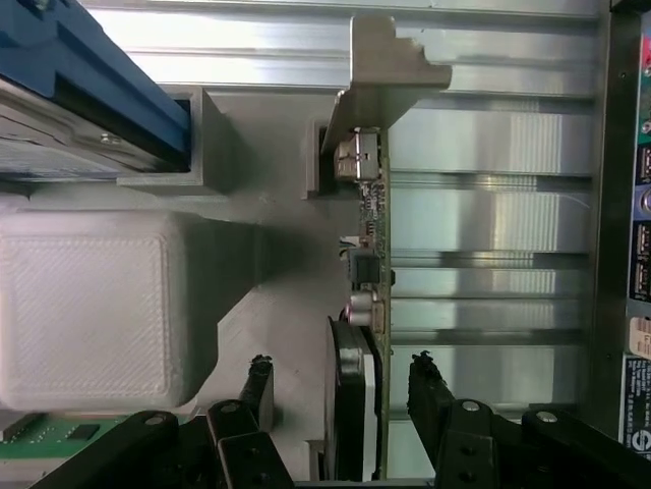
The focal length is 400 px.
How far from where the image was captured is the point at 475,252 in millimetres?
204

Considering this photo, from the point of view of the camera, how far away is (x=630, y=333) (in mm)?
187

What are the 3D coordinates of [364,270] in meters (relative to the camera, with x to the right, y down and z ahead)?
(0.012, 0.007, 0.125)

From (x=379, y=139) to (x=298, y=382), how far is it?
0.13 meters

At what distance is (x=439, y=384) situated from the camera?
128mm

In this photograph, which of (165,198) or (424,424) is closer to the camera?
(424,424)

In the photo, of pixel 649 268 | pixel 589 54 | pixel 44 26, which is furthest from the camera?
pixel 589 54

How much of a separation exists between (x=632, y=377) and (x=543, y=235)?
79 mm

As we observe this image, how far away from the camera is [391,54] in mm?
73

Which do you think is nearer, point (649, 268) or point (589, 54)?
point (649, 268)

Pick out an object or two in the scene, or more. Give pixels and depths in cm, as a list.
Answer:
- round black fan (352, 408): 12.1 cm

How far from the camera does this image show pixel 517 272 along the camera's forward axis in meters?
0.20

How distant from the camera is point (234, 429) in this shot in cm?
9.2

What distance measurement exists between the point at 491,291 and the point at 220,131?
15.4 centimetres

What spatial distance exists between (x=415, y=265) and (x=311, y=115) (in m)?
0.09

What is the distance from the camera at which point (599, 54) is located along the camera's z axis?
19.2 centimetres

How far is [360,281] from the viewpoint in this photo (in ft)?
0.42

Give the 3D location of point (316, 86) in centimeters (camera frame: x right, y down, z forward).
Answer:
(-0.4, -8.0, 19.7)
